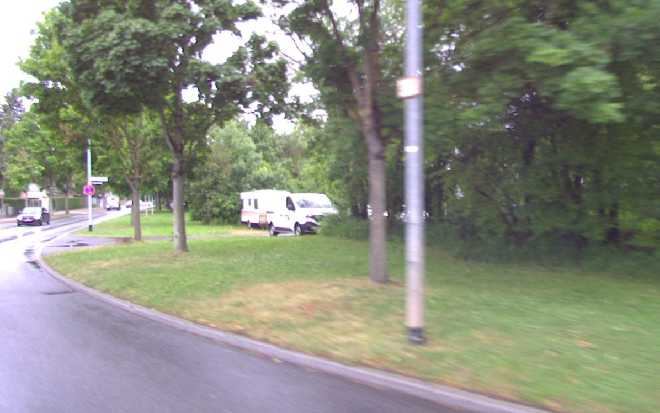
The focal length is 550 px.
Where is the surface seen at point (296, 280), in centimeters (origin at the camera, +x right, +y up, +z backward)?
(-57, -125, -967)

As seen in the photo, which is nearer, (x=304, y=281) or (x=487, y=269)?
(x=304, y=281)

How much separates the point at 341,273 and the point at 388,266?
121cm

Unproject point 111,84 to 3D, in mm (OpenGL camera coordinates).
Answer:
(-5017, 2740, -13220)

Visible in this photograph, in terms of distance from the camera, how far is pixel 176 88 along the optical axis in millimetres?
17795

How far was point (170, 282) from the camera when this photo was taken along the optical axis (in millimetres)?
10362

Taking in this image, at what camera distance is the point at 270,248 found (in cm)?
1604

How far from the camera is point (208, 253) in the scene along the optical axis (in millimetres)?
15045

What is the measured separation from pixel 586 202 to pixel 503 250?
2314 millimetres

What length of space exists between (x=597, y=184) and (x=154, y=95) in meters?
10.8

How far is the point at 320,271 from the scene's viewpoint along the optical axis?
1069 centimetres

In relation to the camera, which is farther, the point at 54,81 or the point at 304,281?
the point at 54,81

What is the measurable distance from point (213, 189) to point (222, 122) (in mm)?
20379

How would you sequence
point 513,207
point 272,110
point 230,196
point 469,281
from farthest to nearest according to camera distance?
1. point 230,196
2. point 272,110
3. point 513,207
4. point 469,281

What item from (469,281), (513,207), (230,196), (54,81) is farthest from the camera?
(230,196)

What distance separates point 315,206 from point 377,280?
47.8ft

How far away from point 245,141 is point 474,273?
1244 inches

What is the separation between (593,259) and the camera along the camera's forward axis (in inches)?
417

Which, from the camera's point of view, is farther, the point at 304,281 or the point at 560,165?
the point at 560,165

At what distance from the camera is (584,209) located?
11.0 m

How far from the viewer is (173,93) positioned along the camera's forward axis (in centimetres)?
1483

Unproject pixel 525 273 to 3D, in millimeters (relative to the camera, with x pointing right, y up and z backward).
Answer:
(3681, -1226, -10065)

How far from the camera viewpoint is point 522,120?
35.3 ft
